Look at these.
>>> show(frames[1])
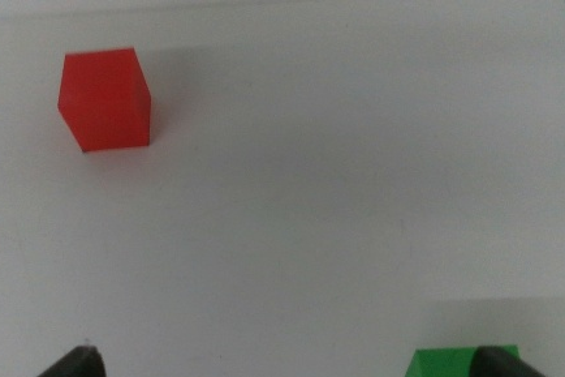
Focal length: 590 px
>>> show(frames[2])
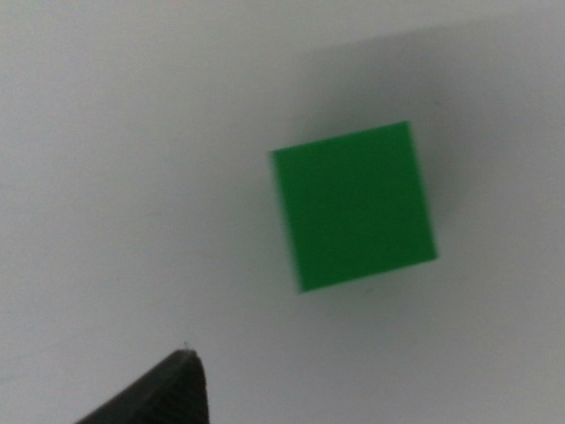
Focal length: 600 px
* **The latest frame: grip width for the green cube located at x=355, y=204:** 4.9 cm.
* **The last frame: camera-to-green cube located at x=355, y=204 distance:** 20.4 cm.
